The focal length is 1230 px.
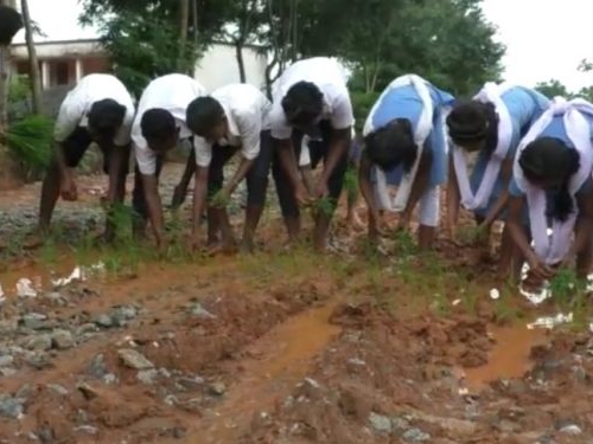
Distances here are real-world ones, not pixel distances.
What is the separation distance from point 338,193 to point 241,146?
78cm

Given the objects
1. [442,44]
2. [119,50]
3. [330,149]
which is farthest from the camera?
[442,44]

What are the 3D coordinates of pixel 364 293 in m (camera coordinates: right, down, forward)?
(0.36, 0.38, 6.59)

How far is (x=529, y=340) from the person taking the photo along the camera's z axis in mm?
5795

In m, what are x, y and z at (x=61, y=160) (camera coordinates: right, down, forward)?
(-1.50, -0.39, 7.87)

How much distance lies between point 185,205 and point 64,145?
2.46m

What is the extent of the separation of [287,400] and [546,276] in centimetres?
277

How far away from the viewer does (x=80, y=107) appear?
7.68m

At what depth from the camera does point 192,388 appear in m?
4.66

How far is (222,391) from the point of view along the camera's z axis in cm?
465

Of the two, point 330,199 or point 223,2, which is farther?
point 223,2

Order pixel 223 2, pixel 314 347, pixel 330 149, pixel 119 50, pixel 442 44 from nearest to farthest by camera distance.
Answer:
pixel 314 347, pixel 330 149, pixel 119 50, pixel 223 2, pixel 442 44

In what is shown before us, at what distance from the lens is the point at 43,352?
507 cm

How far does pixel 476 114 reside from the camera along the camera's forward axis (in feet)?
22.8

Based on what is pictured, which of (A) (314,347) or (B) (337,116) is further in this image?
(B) (337,116)

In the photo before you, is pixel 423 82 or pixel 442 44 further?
pixel 442 44

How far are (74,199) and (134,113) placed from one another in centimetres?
67

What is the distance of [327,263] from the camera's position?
24.2 feet

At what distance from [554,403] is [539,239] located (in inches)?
89.6

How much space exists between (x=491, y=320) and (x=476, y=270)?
1.30 m

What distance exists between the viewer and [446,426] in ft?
13.7

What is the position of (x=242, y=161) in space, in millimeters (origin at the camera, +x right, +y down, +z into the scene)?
(-335, -375, 7651)

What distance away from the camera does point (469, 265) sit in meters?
7.51
